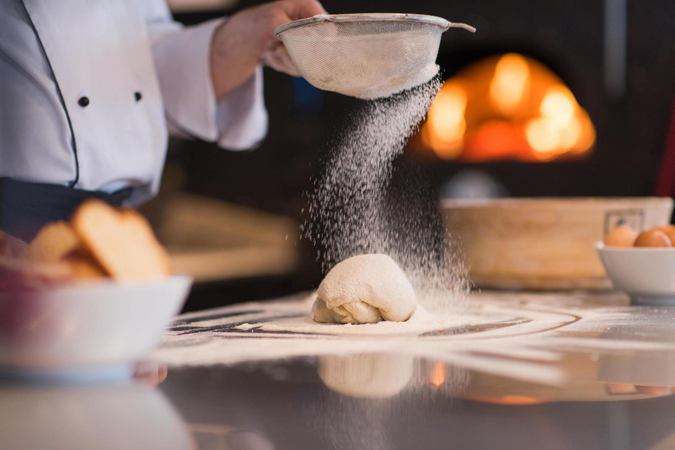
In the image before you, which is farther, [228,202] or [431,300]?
[228,202]

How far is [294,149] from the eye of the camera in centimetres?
397

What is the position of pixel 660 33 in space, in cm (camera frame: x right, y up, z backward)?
(160, 95, -328)

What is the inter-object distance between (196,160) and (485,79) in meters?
1.86

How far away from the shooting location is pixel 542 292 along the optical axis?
1.34 m

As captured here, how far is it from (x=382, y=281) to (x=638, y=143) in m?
2.88

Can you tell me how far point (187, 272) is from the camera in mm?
3088

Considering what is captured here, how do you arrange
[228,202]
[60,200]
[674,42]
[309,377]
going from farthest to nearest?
[228,202] → [674,42] → [60,200] → [309,377]

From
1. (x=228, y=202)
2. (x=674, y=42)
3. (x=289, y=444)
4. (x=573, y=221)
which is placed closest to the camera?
(x=289, y=444)

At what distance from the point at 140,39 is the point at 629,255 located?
3.13 feet

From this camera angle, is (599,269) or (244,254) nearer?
(599,269)

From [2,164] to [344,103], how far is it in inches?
106

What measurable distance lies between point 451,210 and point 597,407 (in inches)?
38.6

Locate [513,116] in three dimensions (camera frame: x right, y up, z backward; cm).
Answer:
(101, 62, -378)

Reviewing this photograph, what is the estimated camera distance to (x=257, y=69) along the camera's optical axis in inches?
53.6

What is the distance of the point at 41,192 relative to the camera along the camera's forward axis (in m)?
1.03

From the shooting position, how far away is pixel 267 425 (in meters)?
0.44

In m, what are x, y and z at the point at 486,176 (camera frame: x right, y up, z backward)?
(0.79, 0.26, -3.51)

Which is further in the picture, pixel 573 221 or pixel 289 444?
pixel 573 221

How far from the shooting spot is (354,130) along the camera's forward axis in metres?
1.09

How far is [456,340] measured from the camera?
0.75 metres

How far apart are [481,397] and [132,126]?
925 mm

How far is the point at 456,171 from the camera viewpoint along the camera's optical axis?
3.58m
